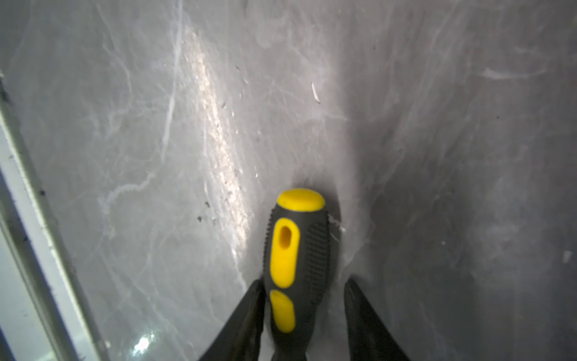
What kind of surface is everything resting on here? It is a smooth grey surface with scuffs, streaks and small specks on it.
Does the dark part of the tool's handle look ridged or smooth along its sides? Ridged
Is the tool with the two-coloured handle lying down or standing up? Lying down
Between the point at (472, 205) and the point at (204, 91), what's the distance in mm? 126 millimetres.
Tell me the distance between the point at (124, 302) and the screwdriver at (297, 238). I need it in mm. 92 millimetres.
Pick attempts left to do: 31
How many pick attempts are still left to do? 31 pick attempts
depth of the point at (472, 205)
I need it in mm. 91 millimetres.
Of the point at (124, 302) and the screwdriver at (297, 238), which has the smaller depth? The screwdriver at (297, 238).
